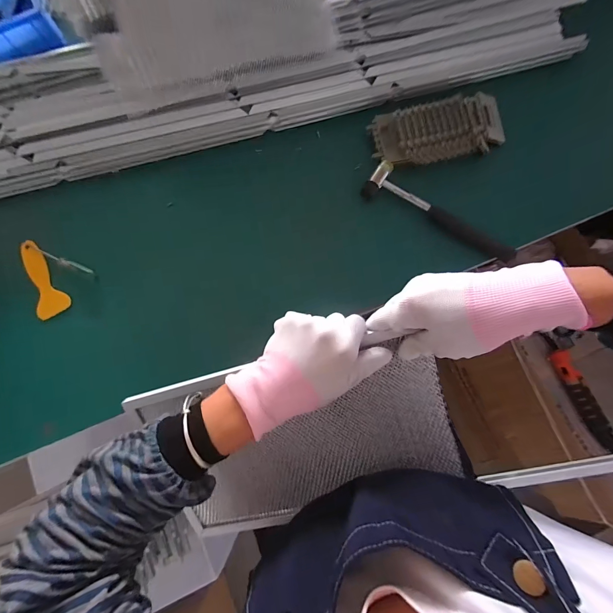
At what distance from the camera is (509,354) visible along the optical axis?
0.63 meters

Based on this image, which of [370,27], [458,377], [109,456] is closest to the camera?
[109,456]

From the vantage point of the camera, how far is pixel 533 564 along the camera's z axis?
172 mm

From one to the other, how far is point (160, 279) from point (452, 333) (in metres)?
0.51

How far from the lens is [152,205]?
1.803 feet

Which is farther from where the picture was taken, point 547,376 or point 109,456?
point 547,376

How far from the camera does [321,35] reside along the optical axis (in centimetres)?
47.2

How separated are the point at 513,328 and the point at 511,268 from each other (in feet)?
0.16

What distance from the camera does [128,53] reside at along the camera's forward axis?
1.354 feet

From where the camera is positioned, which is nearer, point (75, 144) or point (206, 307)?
point (75, 144)

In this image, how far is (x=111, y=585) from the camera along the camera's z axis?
8.28 inches

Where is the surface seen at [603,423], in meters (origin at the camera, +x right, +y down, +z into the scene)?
(0.613, 0.242, 0.631)

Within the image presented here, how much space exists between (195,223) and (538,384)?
0.74m

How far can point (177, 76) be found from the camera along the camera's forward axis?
0.44 metres

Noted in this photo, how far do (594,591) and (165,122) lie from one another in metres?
0.65

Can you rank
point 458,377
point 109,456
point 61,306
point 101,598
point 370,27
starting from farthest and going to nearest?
point 458,377, point 370,27, point 61,306, point 109,456, point 101,598

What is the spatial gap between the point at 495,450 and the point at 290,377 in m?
0.92

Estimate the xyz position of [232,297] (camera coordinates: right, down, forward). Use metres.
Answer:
(-0.153, -0.019, 0.627)

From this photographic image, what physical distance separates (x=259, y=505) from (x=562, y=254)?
81.5cm

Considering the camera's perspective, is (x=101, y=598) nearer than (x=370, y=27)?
Yes

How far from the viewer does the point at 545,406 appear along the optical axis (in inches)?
23.91

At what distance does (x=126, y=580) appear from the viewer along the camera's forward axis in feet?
0.73

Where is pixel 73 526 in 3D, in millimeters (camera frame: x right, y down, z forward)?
(-170, 161, 223)
